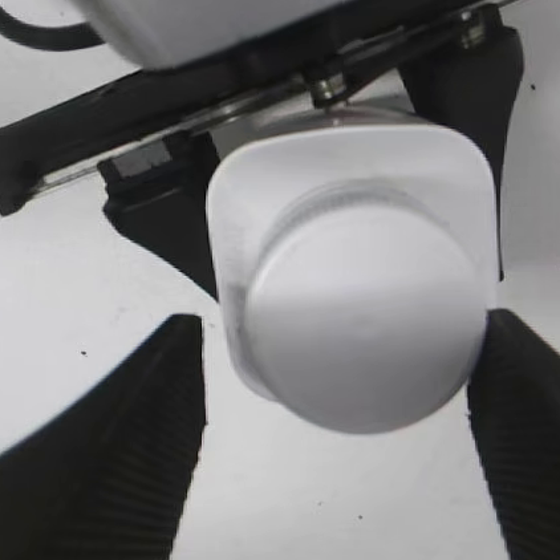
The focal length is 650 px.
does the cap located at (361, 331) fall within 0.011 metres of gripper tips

no

